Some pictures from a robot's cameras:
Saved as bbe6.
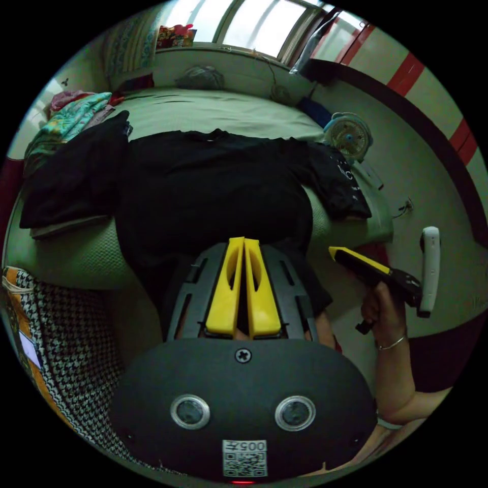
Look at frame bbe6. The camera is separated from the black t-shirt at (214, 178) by 0.505 m.
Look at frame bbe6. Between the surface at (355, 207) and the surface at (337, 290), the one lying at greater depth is the surface at (337, 290).
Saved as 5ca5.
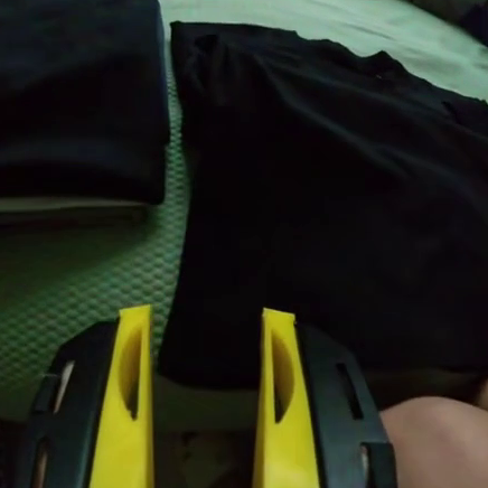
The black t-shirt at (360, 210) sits 0.392 m from the camera.
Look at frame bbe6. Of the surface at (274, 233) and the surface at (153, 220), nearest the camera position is the surface at (153, 220).
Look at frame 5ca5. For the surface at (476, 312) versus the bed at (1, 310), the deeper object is the surface at (476, 312).
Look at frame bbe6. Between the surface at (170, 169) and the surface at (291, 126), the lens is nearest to the surface at (170, 169).
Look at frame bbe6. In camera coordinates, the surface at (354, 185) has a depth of 0.721 m.
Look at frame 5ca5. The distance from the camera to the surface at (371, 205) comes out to 0.400 m.
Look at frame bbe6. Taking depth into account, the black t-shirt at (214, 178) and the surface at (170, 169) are 0.188 m apart.
